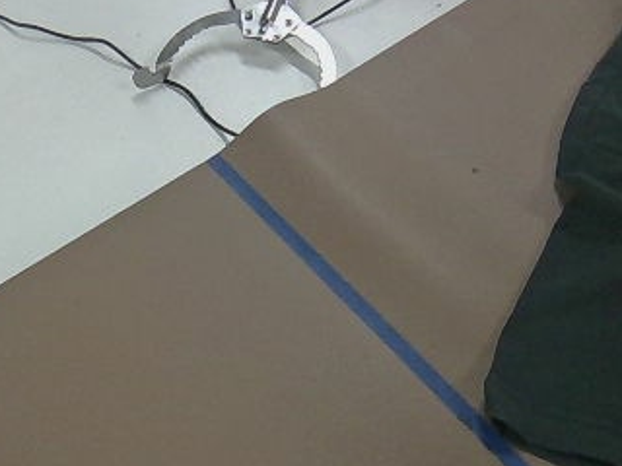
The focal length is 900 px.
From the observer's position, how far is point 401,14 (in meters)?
0.837

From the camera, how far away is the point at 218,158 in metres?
0.592

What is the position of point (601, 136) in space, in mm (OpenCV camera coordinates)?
(178, -59, 595)

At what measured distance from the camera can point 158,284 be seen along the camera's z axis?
21.10 inches

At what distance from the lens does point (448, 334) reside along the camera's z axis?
519mm

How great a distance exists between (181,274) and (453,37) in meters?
0.266

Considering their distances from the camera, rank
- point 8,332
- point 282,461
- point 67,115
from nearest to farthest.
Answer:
1. point 282,461
2. point 8,332
3. point 67,115

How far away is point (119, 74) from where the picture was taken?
2.596ft

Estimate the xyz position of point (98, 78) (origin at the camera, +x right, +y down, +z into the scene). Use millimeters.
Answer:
(-186, -136, 788)

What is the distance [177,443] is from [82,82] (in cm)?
41.5

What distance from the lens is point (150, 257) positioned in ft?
1.796

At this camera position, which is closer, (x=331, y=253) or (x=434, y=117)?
(x=331, y=253)

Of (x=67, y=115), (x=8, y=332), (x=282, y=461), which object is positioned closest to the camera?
(x=282, y=461)

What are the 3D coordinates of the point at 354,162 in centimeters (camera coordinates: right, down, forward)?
(2.7, -4.5, 59.2)

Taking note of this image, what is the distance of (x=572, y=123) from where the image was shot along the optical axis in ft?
1.988

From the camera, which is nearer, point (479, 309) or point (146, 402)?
point (146, 402)

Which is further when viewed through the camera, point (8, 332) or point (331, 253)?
point (331, 253)

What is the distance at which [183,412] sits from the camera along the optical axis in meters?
0.487

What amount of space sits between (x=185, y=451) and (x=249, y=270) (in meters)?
0.120

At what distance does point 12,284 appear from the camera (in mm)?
535

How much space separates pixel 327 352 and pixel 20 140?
374 millimetres

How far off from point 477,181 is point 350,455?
20.2 centimetres

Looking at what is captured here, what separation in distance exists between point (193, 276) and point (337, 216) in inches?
3.82
